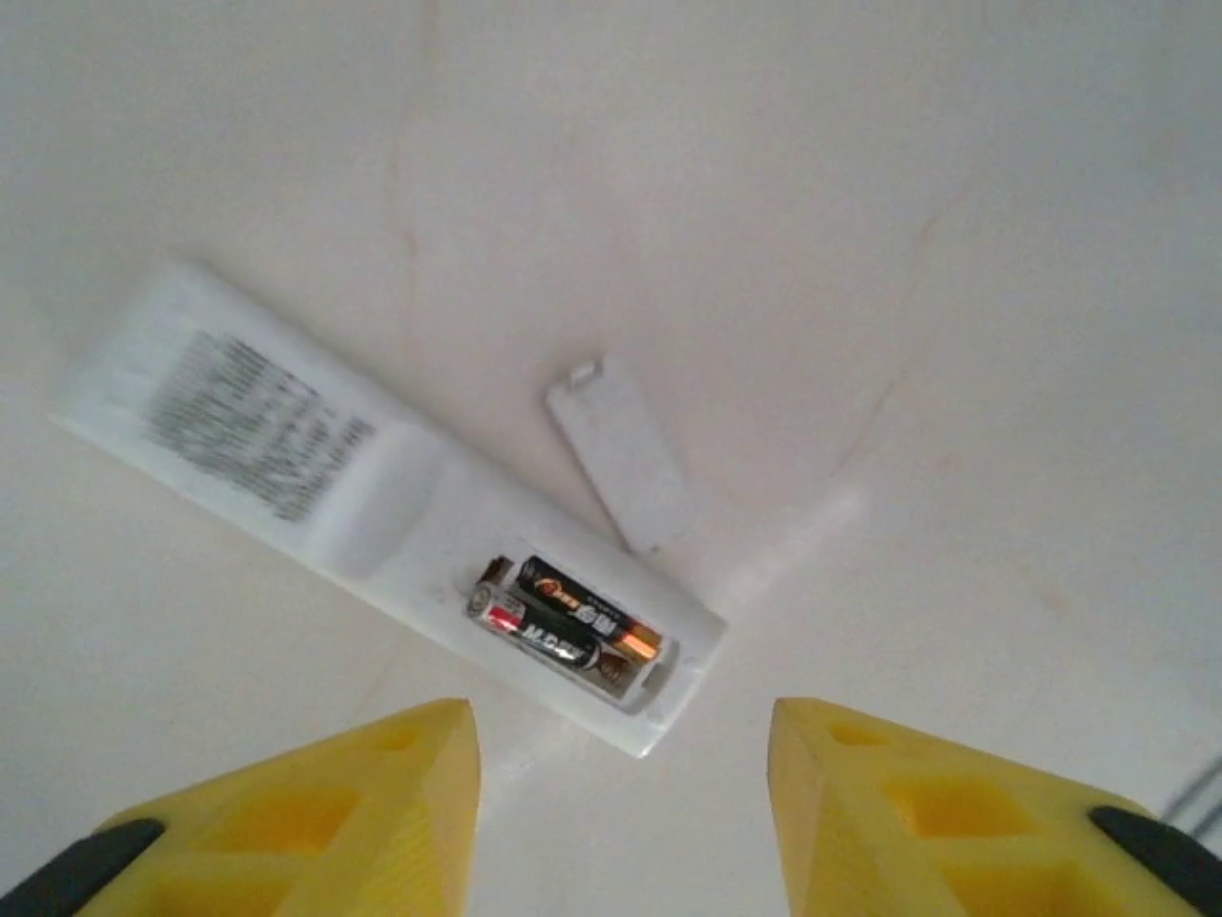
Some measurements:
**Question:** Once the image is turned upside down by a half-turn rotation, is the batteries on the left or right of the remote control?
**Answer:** Left.

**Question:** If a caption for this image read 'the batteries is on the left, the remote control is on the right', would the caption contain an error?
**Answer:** Yes.

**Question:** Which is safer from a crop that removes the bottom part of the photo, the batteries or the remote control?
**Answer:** The remote control.

